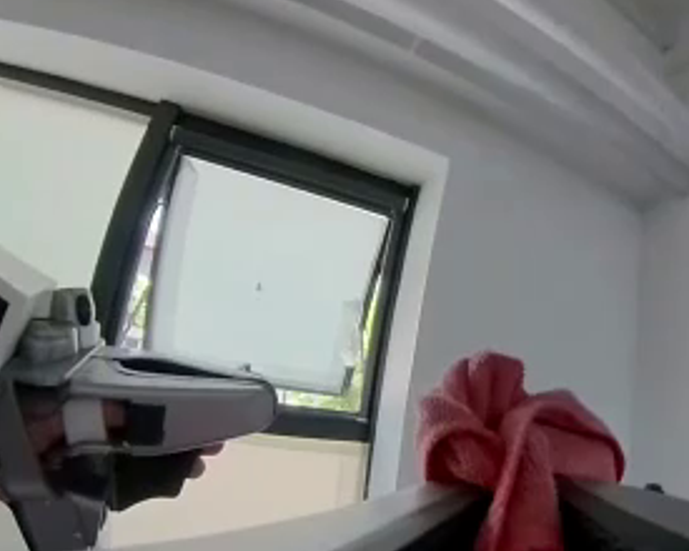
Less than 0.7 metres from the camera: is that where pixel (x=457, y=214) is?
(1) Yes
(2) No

2

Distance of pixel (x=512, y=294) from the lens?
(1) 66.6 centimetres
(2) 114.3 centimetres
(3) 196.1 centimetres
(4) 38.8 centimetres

2

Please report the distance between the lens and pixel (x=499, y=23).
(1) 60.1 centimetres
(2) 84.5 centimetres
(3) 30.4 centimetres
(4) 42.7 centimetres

2

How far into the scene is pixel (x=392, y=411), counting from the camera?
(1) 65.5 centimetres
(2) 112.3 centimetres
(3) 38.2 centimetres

2

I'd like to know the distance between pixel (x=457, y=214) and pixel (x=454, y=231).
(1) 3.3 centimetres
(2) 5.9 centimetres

2

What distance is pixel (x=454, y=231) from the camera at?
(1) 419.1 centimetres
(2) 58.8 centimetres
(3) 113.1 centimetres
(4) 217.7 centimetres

3

